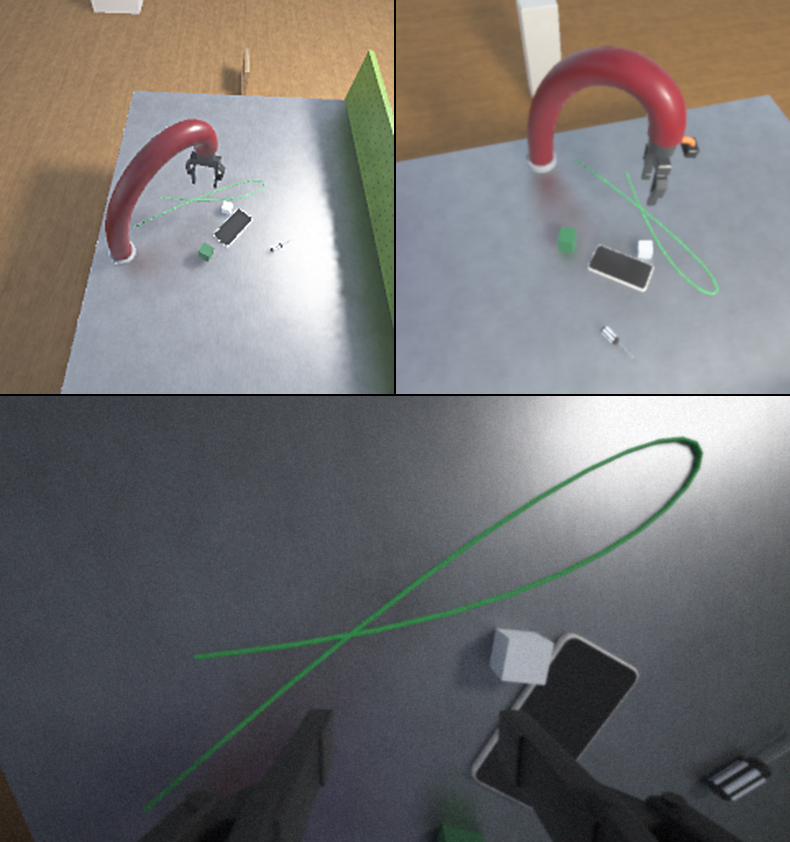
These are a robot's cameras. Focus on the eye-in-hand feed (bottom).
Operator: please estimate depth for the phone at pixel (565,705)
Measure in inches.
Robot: The depth is 11.0 in.
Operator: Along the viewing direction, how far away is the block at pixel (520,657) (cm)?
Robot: Maybe 24.6 cm.
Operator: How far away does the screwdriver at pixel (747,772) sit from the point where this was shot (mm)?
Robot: Maybe 286 mm.
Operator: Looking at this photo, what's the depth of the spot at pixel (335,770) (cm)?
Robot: That's 29.9 cm.
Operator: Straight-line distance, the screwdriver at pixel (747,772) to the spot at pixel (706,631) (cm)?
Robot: roughly 12.9 cm
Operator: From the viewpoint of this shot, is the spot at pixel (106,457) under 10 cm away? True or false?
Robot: False.
